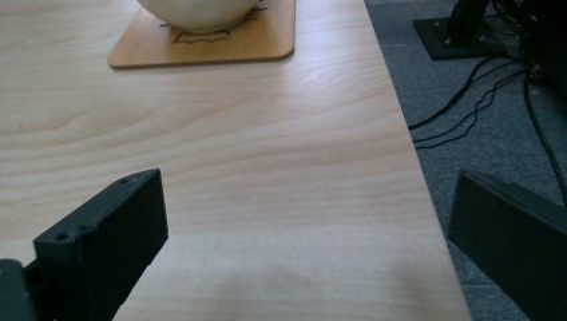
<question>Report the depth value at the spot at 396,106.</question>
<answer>16.6cm</answer>
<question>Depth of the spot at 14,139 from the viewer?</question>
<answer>17.9cm</answer>
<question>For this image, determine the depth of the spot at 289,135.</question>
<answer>16.0cm</answer>
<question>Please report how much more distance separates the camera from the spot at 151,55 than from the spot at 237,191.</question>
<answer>7.2cm</answer>
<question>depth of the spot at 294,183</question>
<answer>14.2cm</answer>
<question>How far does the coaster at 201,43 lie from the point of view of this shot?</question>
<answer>21.7cm</answer>
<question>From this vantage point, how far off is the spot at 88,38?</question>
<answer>24.5cm</answer>
